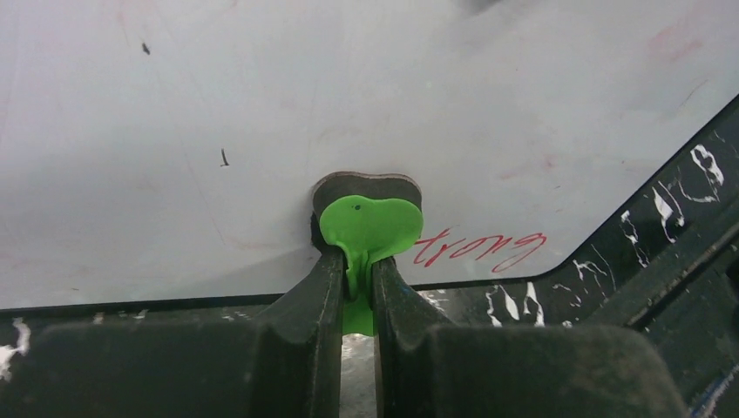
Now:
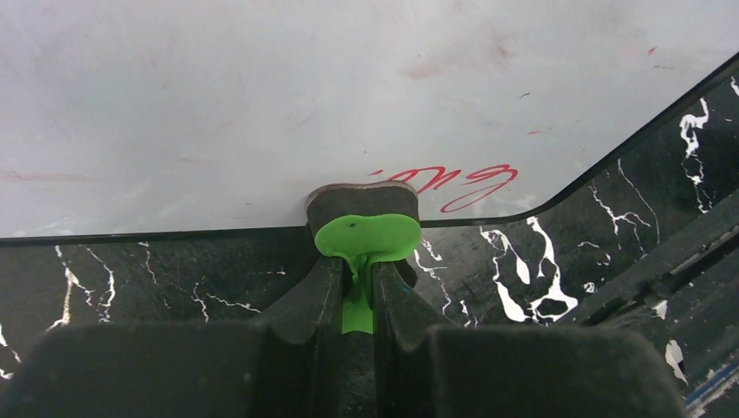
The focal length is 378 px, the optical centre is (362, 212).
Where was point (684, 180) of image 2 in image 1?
[624, 239]
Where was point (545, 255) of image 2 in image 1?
[529, 294]
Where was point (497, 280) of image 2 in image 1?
[491, 315]
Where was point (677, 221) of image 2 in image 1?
[626, 272]
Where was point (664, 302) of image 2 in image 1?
hidden
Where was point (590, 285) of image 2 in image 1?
[568, 323]
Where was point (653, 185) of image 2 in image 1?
[602, 241]
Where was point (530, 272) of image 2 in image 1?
[518, 308]
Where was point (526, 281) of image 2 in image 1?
[516, 317]
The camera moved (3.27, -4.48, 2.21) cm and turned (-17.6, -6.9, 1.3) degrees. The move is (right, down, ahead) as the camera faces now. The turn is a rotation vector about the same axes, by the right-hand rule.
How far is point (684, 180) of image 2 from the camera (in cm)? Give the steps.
Match in image 1: (624, 239)
Lens distortion: small
Without the rotation = (624, 239) rotated by (17.6, 6.9, -1.3) degrees = (707, 110)
Parallax in y = 110 − 180 = -70 px
Pixels from centre = 110 − 212 = -102 px
Depth = (focal length × move down − pixels from centre × move ahead) / parallax = (378 × (-4.48) − (-102) × 2.21) / (-70) = (-1693.44 − (-225.42)) / (-70) = -1468.02 / (-70) = 21.0 cm
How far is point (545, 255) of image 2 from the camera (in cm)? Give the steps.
Match in image 1: (529, 294)
Lens distortion: small
Without the rotation = (529, 294) rotated by (17.6, 6.9, -1.3) degrees = (584, 173)
Parallax in y = 173 − 255 = -82 px
Pixels from centre = 173 − 212 = -39 px
Depth = (focal length × move down − pixels from centre × move ahead) / parallax = (378 × (-4.48) − (-39) × 2.21) / (-82) = (-1693.44 − (-86.19)) / (-82) = -1607.25 / (-82) = 19.6 cm
